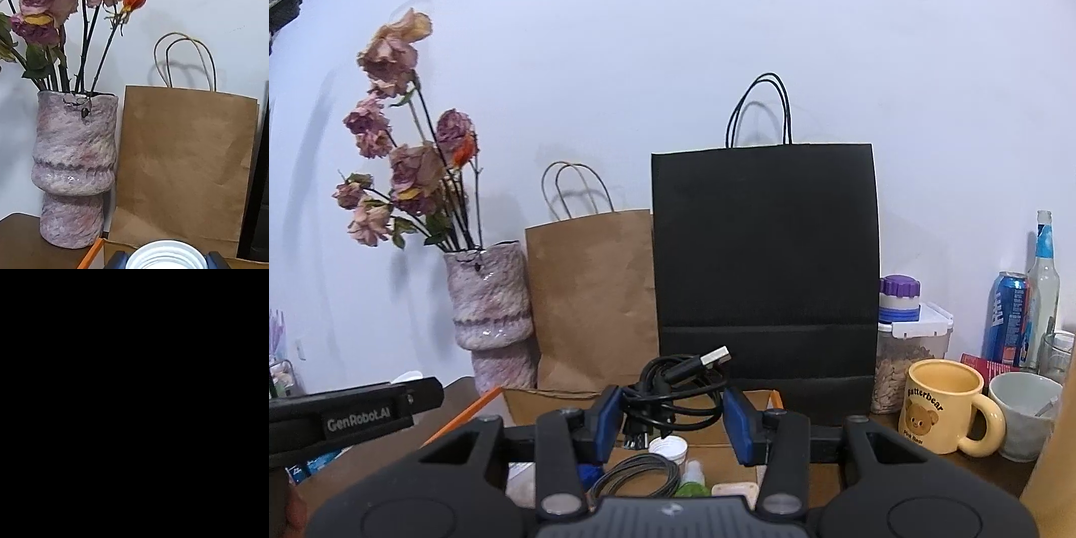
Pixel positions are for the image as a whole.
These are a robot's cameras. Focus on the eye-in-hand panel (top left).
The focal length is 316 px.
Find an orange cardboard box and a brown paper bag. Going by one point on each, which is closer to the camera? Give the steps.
Orange cardboard box: pixel (90, 256), depth ≈ 33.2 cm
Brown paper bag: pixel (184, 174), depth ≈ 46.4 cm
Compare the depths: 33.2 < 46.4
Closer: orange cardboard box
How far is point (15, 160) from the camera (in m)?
0.583
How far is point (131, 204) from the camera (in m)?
0.502
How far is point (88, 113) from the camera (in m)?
0.411
